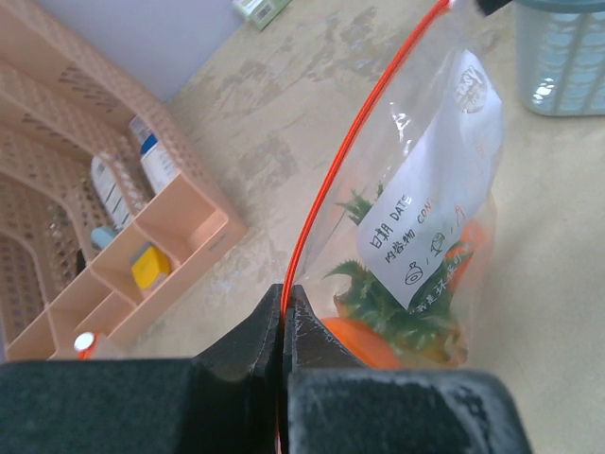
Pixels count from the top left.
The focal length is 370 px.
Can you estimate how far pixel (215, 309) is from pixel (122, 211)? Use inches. 8.0 inches.
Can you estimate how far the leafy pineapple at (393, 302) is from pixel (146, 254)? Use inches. 14.2 inches.
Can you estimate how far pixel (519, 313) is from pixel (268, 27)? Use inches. 20.2 inches.
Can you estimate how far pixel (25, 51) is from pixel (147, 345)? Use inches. 16.1 inches.
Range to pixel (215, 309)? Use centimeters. 44.9 centimeters.
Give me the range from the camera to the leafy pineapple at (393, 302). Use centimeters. 18.6 centimeters.
